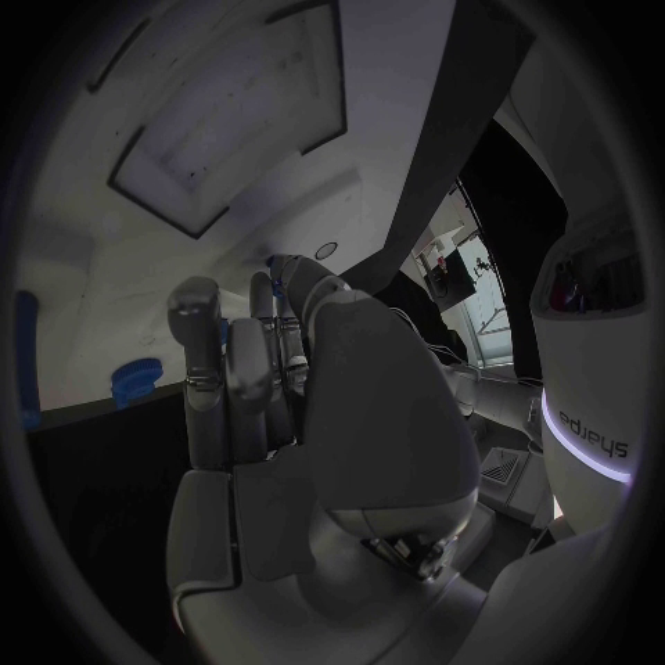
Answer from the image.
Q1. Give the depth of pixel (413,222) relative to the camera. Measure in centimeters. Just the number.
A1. 22.7

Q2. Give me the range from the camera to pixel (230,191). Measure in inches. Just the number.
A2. 2.1

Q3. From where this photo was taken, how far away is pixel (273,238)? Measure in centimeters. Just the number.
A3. 11.0

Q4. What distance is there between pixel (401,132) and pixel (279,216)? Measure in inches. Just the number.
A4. 3.2

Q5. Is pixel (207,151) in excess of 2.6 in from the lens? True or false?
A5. False.

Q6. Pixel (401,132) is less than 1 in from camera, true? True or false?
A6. False.

